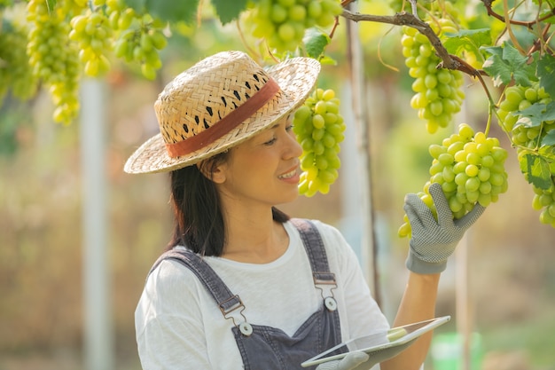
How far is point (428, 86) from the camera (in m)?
3.078
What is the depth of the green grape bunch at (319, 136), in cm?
316.4
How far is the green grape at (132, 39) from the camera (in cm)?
315.9
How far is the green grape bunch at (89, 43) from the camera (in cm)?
321.0
